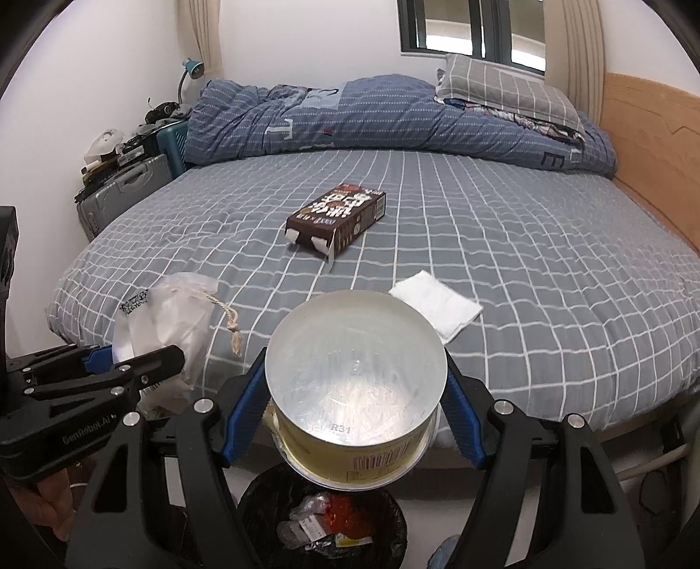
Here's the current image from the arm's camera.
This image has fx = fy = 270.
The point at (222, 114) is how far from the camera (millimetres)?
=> approximately 866 millimetres
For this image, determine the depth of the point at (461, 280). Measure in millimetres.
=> approximately 328 millimetres
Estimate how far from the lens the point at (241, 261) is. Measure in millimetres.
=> approximately 386 millimetres
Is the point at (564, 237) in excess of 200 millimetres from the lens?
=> yep
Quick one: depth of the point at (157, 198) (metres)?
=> approximately 0.740 metres
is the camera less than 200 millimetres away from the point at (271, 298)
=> nope
